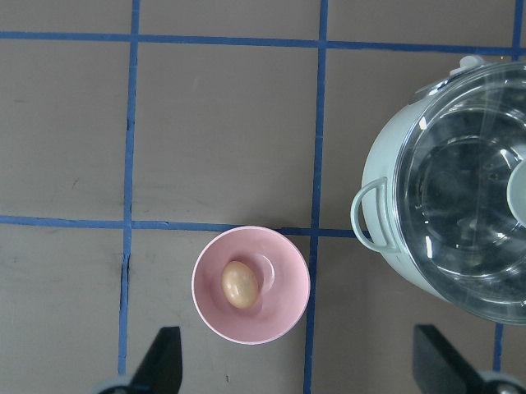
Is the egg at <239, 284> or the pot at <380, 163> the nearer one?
the pot
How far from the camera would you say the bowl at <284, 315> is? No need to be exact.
~436 mm
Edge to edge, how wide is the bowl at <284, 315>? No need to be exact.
~133 mm
